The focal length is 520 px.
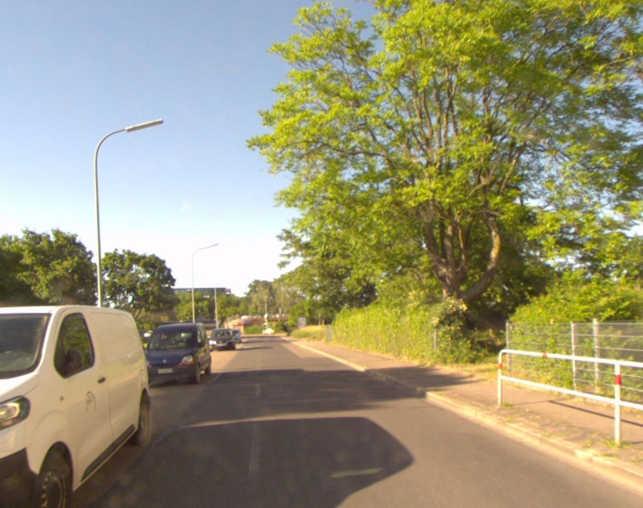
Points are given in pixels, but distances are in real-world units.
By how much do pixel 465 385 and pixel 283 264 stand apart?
30418 mm

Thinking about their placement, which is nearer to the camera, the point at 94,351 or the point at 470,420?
the point at 94,351

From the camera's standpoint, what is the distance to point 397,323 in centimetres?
2071

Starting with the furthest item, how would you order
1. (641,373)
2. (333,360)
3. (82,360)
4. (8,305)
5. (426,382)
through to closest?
1. (8,305)
2. (333,360)
3. (426,382)
4. (641,373)
5. (82,360)

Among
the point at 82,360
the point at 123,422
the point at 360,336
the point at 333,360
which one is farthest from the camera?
the point at 360,336

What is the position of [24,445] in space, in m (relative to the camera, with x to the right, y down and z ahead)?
(-2.08, 1.33, 3.43)

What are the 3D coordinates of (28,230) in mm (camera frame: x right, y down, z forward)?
(-29077, -2169, 51806)

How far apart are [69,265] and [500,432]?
48045 millimetres

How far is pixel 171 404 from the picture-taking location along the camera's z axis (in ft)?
36.3

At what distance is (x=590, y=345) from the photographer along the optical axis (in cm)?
945

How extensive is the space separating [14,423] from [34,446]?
25 centimetres

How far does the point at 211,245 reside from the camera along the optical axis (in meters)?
45.6

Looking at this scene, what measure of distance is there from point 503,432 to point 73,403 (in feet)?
18.9

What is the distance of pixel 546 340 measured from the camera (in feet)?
33.4

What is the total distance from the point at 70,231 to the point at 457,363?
150 feet

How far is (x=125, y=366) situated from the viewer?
6.34 metres

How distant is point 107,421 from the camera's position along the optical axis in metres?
5.24

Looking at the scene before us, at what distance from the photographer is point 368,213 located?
16.1 meters

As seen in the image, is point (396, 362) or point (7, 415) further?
point (396, 362)

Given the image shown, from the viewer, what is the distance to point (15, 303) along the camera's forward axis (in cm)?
6480

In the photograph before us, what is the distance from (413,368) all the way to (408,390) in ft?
17.0

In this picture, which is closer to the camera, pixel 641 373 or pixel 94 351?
pixel 94 351

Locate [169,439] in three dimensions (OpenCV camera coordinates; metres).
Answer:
(-2.35, 2.85, 7.64)
